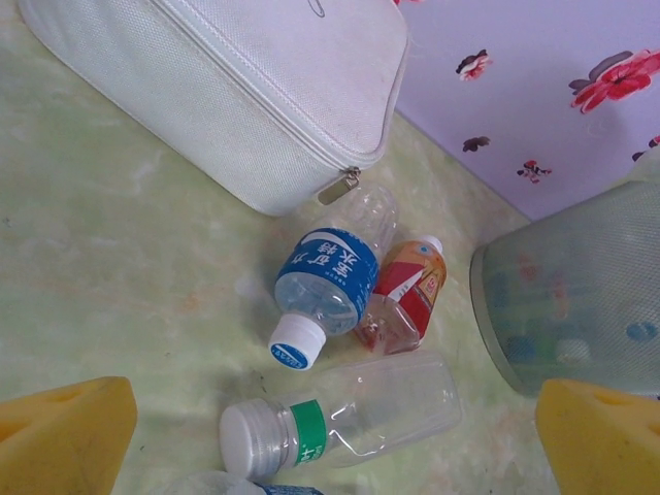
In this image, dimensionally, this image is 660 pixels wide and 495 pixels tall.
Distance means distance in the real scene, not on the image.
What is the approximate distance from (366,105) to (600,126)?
19.87 inches

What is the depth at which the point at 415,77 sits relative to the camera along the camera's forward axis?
1.751 ft

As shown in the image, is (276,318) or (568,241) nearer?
(276,318)

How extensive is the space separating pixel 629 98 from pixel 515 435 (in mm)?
483

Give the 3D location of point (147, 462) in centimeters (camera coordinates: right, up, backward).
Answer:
(-9.1, -10.8, -20.1)

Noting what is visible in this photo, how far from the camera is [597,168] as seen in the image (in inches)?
27.14

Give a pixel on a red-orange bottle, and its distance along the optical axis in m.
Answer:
(407,294), 0.305 m

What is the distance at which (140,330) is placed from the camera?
221 millimetres

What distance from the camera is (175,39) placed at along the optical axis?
213 millimetres

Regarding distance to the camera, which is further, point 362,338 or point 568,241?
point 568,241

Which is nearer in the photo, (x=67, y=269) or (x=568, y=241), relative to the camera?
(x=67, y=269)

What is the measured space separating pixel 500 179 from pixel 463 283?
30.6cm

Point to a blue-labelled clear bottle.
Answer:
[330, 273]

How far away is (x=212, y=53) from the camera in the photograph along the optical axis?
0.21 m

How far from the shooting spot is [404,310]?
297mm

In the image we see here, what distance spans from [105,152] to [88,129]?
1.6cm

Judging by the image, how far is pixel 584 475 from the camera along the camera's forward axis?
0.246 feet

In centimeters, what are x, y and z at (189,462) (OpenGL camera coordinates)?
(-7.5, -11.5, -21.4)

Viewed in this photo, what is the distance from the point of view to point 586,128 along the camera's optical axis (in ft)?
2.00
